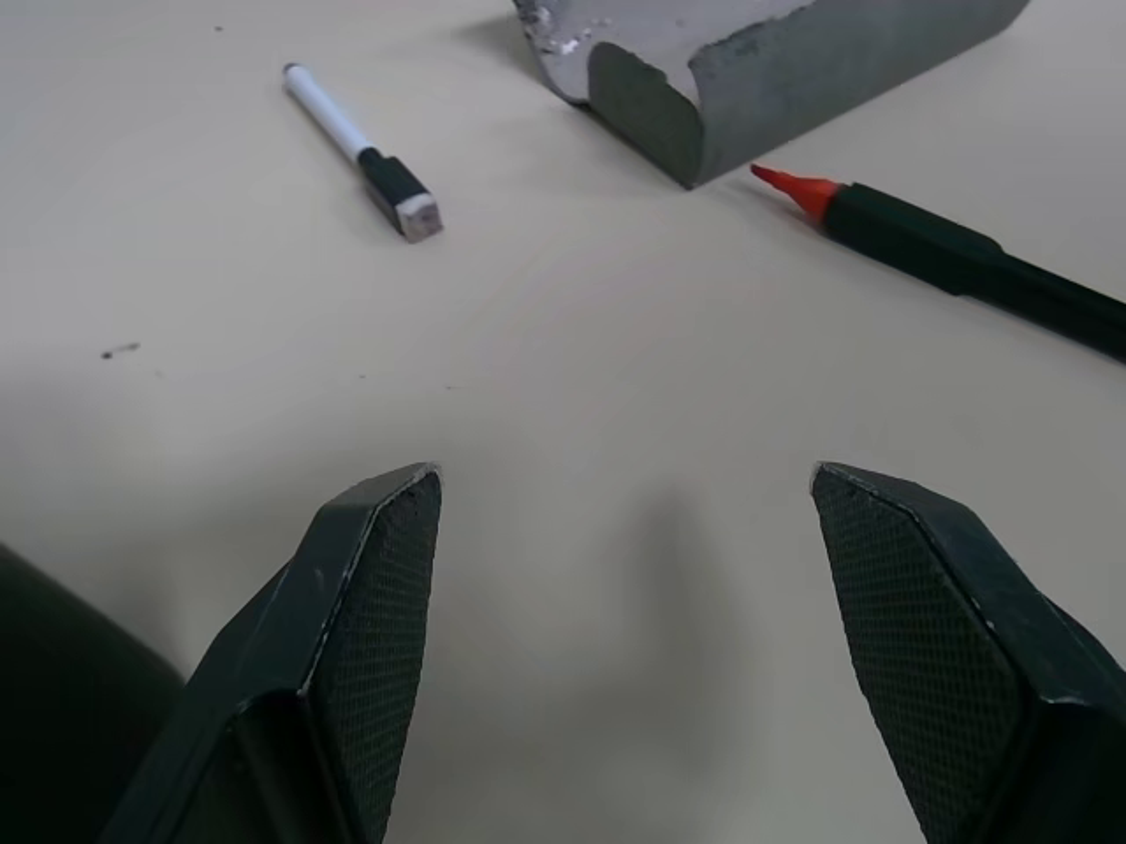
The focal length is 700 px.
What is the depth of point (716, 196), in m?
0.212
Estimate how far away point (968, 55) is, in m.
0.248
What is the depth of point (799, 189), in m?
0.193
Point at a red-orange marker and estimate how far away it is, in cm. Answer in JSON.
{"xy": [889, 229], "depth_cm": 18.1}
